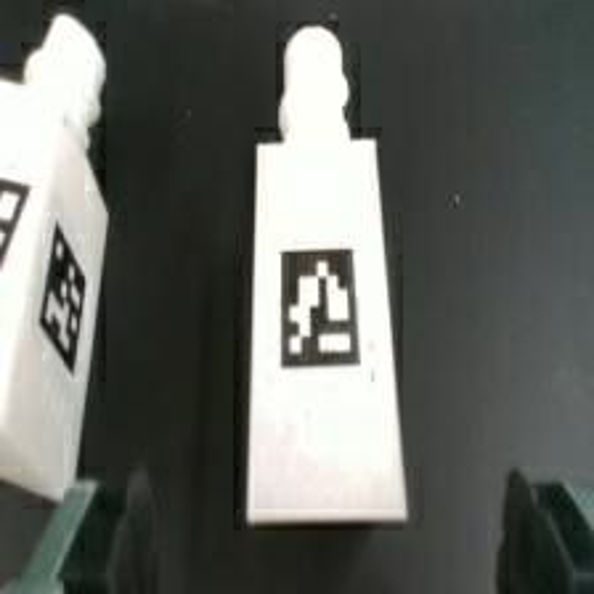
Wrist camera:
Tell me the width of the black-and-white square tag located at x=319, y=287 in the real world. 1.8 centimetres
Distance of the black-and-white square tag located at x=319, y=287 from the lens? 10.7 centimetres
